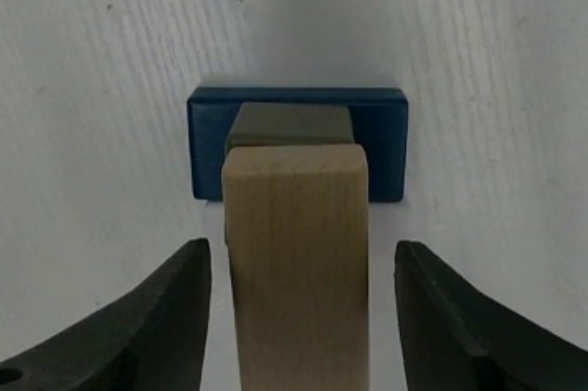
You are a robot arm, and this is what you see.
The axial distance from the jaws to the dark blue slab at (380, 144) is 34 mm.
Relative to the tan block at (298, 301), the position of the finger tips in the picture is higher.
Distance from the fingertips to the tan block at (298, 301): 15 mm.
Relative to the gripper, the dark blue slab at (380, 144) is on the right.
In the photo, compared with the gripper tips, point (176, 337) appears lower.
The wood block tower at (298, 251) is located 13 mm from the end effector's fingertips.
